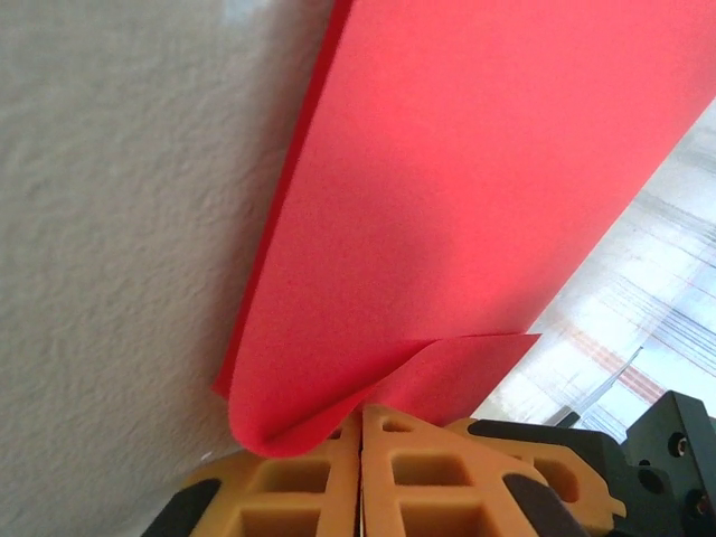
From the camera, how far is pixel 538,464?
11.3 cm
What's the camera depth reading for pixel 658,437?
12.3 cm
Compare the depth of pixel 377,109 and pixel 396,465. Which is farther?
pixel 396,465
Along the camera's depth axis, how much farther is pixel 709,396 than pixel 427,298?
47.6 cm
